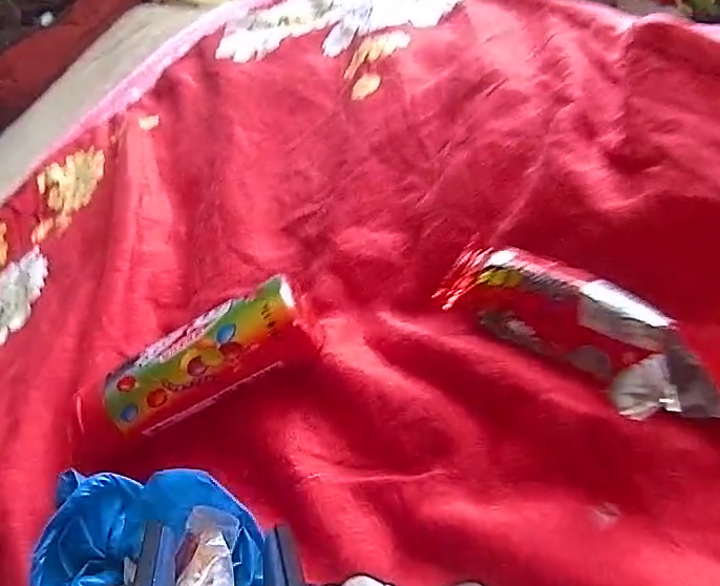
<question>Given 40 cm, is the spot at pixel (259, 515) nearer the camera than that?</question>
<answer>yes</answer>
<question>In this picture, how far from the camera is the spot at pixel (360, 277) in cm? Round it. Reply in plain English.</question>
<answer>24 cm, roughly.</answer>
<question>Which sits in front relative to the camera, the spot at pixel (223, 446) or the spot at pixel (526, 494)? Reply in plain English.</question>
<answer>The spot at pixel (526, 494) is closer to the camera.</answer>
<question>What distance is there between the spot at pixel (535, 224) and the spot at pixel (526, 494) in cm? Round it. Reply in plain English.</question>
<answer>My estimate is 9 cm.</answer>
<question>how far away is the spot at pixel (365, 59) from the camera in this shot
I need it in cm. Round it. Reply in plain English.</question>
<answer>Estimated at 34 cm.</answer>
